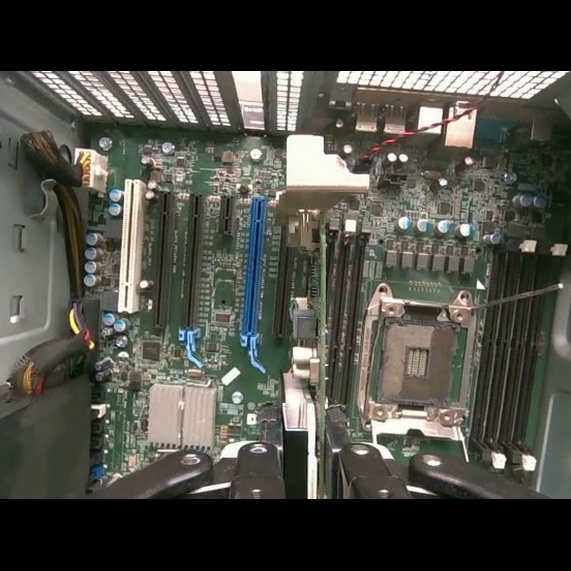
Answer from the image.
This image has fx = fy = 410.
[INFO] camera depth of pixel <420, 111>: 25 cm
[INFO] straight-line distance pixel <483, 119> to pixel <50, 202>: 27 cm
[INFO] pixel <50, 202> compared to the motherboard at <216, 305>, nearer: pixel <50, 202>
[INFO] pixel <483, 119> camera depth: 26 cm
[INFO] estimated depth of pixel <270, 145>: 27 cm
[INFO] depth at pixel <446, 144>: 25 cm
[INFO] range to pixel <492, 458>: 27 cm
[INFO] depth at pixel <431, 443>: 28 cm
